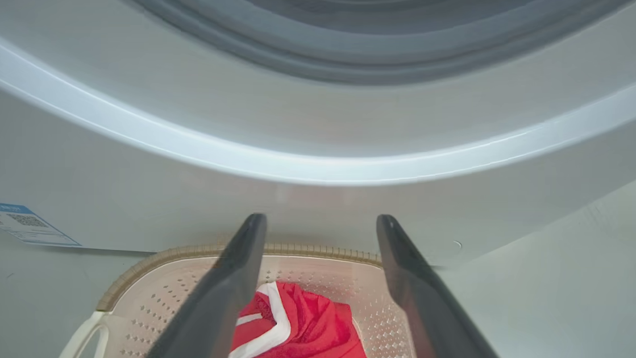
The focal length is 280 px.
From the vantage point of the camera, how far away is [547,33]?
0.138 m

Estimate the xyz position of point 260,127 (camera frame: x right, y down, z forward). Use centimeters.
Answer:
(-3.9, -3.6, 19.7)

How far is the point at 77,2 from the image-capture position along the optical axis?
0.139m

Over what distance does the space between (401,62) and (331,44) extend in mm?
42

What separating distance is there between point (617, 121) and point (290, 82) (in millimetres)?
205

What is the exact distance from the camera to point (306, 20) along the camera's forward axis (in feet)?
0.477

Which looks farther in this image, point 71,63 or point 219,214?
point 219,214

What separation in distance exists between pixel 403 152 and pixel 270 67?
0.112m

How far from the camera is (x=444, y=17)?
0.137 m

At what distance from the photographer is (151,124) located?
0.609 ft

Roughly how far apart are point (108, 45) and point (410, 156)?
0.657 feet

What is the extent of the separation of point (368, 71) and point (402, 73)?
20mm

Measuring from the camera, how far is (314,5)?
13.8cm

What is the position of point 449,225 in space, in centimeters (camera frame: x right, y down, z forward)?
(13.5, 4.7, 27.5)

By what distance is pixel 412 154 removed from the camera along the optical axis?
21.1cm

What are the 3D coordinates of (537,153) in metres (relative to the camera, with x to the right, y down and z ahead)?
(0.151, -0.018, 0.184)

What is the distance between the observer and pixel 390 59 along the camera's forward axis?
0.160 m

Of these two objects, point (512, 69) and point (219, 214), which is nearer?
point (512, 69)

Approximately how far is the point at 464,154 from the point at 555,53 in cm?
7.8

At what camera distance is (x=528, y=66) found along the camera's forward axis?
0.510ft

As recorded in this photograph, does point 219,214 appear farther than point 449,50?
Yes
